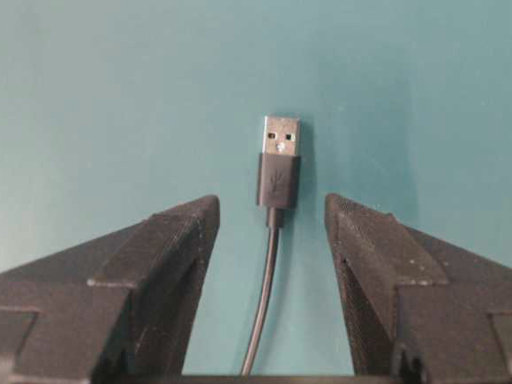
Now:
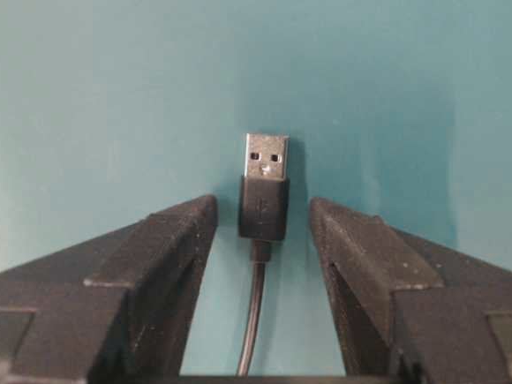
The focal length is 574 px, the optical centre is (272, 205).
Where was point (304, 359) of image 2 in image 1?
[320, 320]
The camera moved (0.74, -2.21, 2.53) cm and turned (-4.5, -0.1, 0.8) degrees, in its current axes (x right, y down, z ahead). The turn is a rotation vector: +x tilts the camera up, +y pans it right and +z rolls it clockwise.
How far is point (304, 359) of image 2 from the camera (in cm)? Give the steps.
In image 1: (320, 320)
Lens distortion: small
Without the rotation = (320, 320) rotated by (4.5, 0.1, -0.8) degrees = (322, 273)
Parallax in y = 273 - 359 = -86 px
Pixels from centre = 273 - 205 = 68 px
Depth = (focal length · move down - pixels from centre · move ahead) / parallax = (574 · (-2.21) - 68 · 2.53) / (-86) = (-1268.54 - 172.04) / (-86) = -1440.58 / (-86) = 16.8 cm
